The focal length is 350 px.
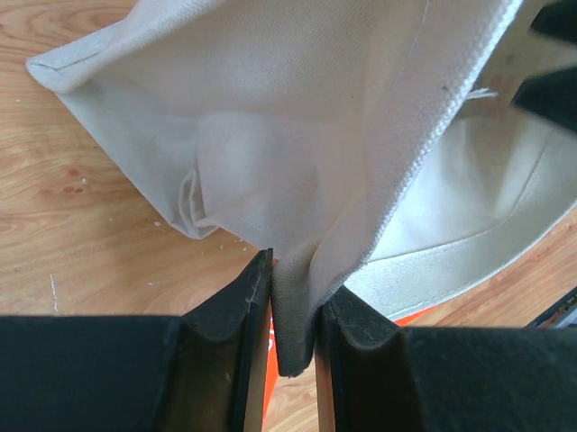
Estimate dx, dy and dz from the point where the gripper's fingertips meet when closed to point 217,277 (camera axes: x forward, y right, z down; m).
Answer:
(0.105, -0.054, 0.024)

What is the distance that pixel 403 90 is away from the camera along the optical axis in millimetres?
79

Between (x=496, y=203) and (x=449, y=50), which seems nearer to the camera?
(x=449, y=50)

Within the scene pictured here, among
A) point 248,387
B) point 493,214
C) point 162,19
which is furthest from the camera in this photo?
point 493,214

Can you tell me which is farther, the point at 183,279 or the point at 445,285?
the point at 183,279

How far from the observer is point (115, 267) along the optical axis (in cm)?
22.2

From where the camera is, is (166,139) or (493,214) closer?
(493,214)

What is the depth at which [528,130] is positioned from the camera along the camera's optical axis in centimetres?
20.9

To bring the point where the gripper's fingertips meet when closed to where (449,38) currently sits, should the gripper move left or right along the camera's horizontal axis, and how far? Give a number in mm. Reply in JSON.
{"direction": "right", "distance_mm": 31}

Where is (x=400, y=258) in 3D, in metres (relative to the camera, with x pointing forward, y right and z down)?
(0.168, 0.051, 0.019)

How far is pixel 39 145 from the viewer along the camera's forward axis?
8.15 inches

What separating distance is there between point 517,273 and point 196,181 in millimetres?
424

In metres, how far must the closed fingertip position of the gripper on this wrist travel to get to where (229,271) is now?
0.121

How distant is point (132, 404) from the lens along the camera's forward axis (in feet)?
0.097

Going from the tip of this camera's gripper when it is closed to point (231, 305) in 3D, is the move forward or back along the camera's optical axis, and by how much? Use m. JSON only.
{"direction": "back", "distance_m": 0.062}

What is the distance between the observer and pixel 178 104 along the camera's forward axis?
205mm

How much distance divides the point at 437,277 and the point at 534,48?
139 mm

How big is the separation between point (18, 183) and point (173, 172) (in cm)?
8.7

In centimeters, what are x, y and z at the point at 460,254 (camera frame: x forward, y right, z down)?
(18.2, 8.6, 1.8)

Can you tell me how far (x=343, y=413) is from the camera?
0.065 m

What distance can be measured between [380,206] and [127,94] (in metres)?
0.199

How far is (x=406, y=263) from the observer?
168 mm

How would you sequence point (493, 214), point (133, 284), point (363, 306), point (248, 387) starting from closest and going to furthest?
1. point (248, 387)
2. point (363, 306)
3. point (493, 214)
4. point (133, 284)

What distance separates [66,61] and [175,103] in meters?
0.076

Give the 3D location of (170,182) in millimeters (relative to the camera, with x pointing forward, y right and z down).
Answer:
(237, -83, -25)

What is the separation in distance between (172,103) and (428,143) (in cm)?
17.4

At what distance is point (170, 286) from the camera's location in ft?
0.780
